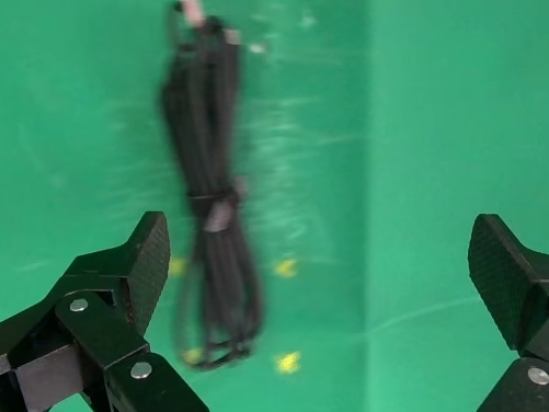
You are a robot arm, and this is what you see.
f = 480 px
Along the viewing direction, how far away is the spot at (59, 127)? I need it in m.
About 0.261 meters.
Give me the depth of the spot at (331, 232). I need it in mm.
The spot at (331, 232) sits about 258 millimeters away.
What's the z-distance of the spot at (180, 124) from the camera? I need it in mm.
238 millimeters.
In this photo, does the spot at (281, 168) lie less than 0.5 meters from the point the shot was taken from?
yes
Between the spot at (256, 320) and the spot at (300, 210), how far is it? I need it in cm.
Close to 7.0 centimeters.
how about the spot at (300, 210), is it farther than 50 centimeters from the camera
no
